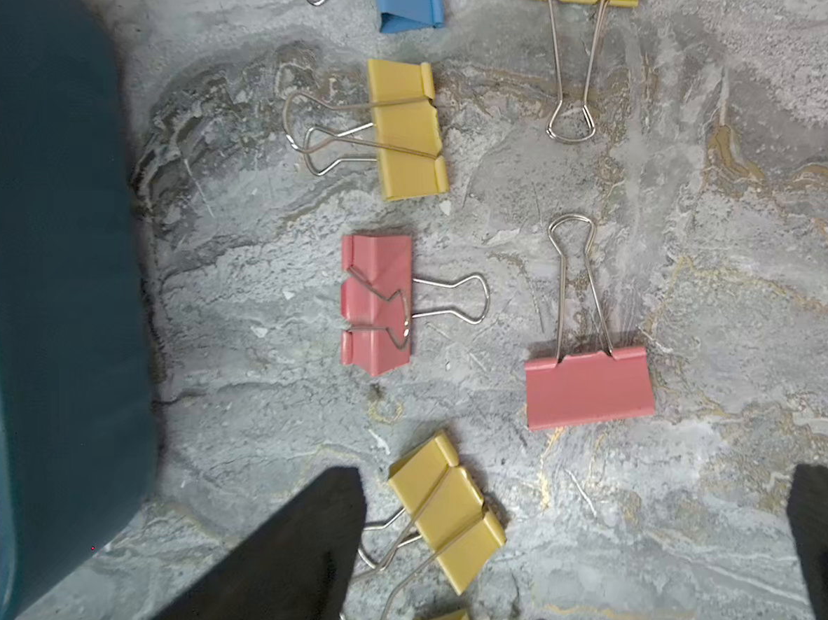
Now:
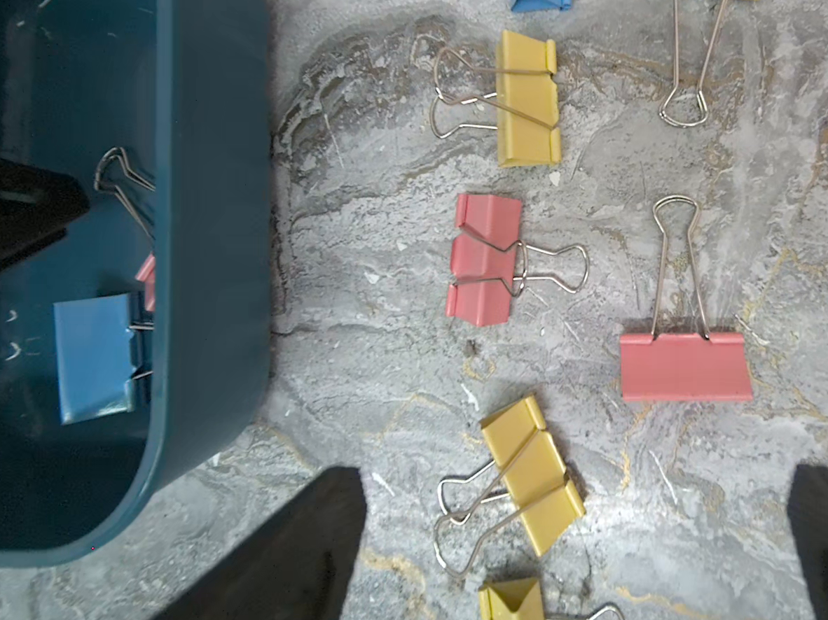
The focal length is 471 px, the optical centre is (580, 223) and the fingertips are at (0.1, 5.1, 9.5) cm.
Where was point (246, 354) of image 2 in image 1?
[127, 433]
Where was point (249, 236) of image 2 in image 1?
[114, 305]
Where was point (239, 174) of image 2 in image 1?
[91, 242]
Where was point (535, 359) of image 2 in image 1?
[443, 394]
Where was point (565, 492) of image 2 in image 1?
[484, 524]
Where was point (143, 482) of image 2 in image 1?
[3, 592]
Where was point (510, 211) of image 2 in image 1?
[398, 250]
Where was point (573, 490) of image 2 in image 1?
[492, 520]
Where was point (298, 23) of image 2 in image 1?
[141, 59]
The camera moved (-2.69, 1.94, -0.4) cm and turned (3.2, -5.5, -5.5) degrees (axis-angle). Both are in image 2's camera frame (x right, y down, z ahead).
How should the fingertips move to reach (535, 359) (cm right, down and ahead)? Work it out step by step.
Same point in image 1: (443, 394)
Lens distortion: small
Corrected for the turn = (443, 394) rotated by (-3.2, 5.5, 5.5) degrees = (472, 408)
Shift in x = 472 - 535 = -63 px
Pixels from centre = 472 - 580 = -108 px
Depth = (focal length · move right - pixels from centre · move ahead) / shift = (471 · (-2.69) - (-108) · (-0.4)) / (-63) = (-1266.99 - 43.2) / (-63) = -1310.19 / (-63) = 20.8 cm
Right of the camera ≈ -2.0 cm
Down from the camera ≈ 5.6 cm
Offset = (right, down, depth) - fingertips = (-2.0, 5.6, 20.8) - (0.1, 5.1, 9.5) = (-2.1, 0.5, 11.3) cm
Between the fingers? no
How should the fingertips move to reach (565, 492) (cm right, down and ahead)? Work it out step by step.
Same point in image 1: (484, 524)
Lens distortion: small
Corrected for the turn = (484, 524) rotated by (-3.2, 5.5, 5.5) degrees = (498, 548)
Shift in x = 498 - 565 = -67 px
Pixels from centre = 498 - 580 = -82 px
Depth = (focal length · move right - pixels from centre · move ahead) / shift = (471 · (-2.69) - (-82) · (-0.4)) / (-67) = (-1266.99 - 32.8) / (-67) = -1299.79 / (-67) = 19.4 cm
Right of the camera ≈ -0.6 cm
Down from the camera ≈ 10.4 cm
Offset = (right, down, depth) - fingertips = (-0.6, 10.4, 19.4) - (0.1, 5.1, 9.5) = (-0.7, 5.3, 9.9) cm
Between the fingers? no
